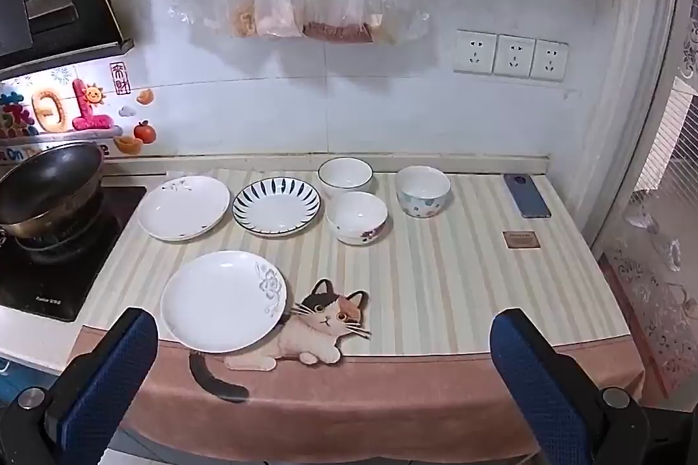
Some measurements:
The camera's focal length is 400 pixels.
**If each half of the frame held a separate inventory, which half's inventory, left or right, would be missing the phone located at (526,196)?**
Left

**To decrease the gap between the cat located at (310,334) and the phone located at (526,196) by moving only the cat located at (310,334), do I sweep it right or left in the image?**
Right

